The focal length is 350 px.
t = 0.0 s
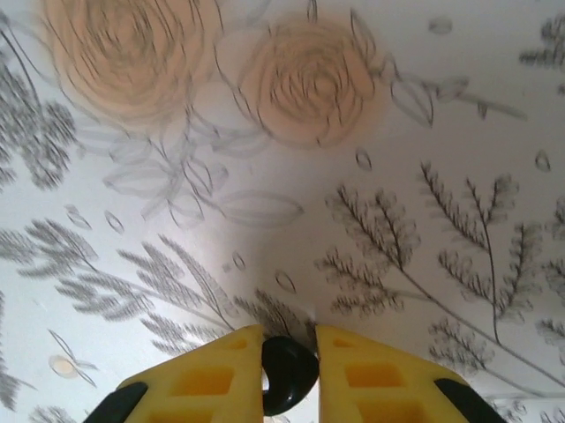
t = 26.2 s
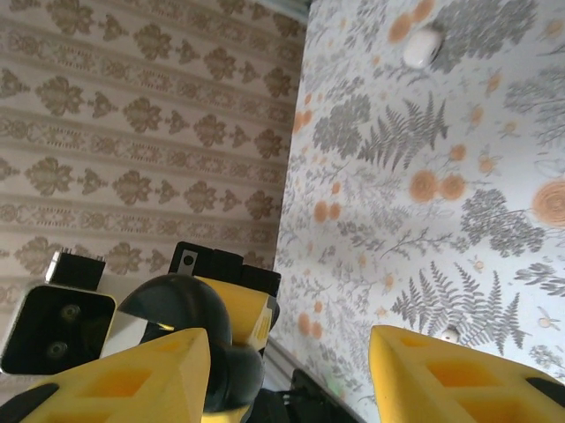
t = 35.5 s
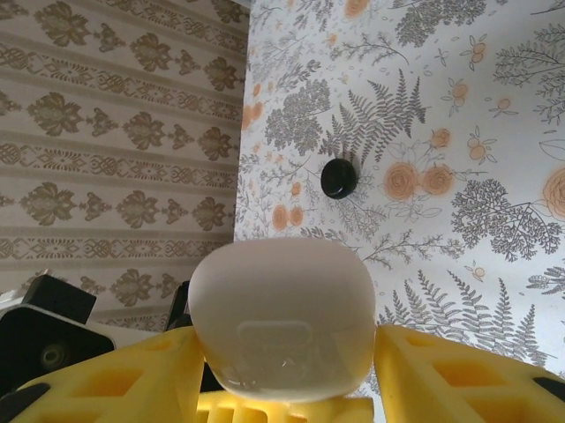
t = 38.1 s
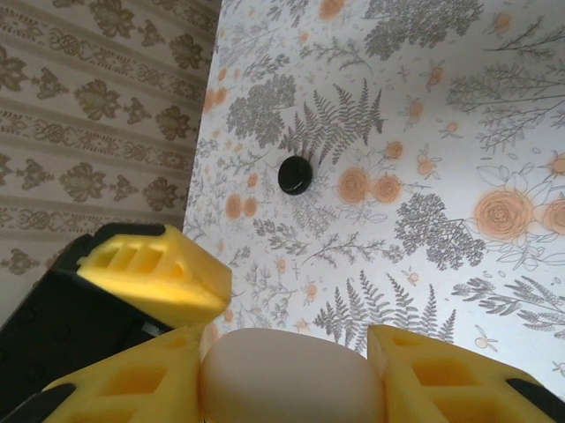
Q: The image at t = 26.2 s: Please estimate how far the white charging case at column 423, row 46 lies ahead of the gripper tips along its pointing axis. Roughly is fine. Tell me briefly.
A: 0.40 metres.
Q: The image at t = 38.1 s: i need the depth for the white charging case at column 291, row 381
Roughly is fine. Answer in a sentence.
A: It's about 0.07 metres away.
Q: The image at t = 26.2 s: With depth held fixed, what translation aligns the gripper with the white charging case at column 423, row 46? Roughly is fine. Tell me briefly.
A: Approximately 0.17 metres right and 0.08 metres up.
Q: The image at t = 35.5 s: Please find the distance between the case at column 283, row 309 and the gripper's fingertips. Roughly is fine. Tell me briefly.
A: roughly 0.02 metres
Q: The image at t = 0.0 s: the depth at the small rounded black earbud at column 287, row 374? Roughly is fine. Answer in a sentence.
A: The depth is 0.09 metres.
